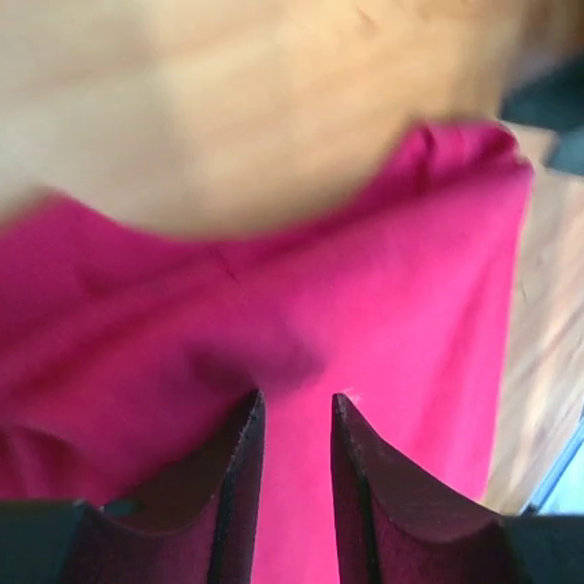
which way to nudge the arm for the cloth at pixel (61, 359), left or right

left

